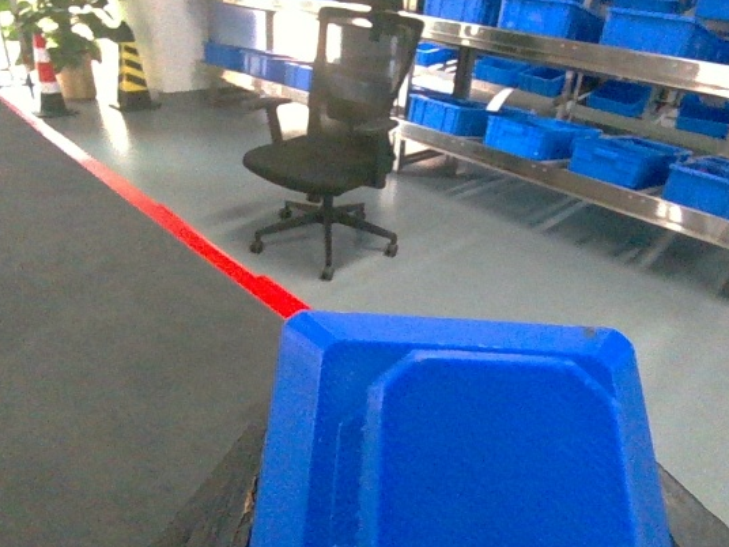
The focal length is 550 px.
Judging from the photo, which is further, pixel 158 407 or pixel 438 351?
pixel 158 407

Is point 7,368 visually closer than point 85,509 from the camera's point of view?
No

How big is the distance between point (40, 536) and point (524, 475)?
1.311 feet

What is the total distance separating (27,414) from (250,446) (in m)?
0.467

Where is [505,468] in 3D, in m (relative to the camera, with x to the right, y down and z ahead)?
(0.016, 0.023, 0.063)

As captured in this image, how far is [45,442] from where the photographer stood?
42.5cm

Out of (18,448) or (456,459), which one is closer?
(456,459)

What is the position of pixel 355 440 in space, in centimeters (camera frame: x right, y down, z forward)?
(-0.1, 1.9, 6.4)

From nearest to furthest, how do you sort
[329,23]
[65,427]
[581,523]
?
[581,523], [65,427], [329,23]

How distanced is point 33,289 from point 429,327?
663mm

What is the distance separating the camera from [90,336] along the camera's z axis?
1.805 ft

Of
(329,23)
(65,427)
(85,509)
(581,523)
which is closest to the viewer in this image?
(581,523)

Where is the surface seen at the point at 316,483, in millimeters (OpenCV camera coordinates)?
(-5, 24, 62)

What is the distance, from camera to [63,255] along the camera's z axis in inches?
27.26

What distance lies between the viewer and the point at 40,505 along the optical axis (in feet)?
1.236

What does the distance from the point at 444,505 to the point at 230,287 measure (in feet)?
2.002

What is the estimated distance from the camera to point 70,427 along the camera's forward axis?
44.0cm

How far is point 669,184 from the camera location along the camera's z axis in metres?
2.322

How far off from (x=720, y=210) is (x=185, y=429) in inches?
95.36

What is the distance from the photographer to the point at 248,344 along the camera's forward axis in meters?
0.556

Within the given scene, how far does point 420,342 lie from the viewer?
67mm

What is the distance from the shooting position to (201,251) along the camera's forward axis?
729 millimetres
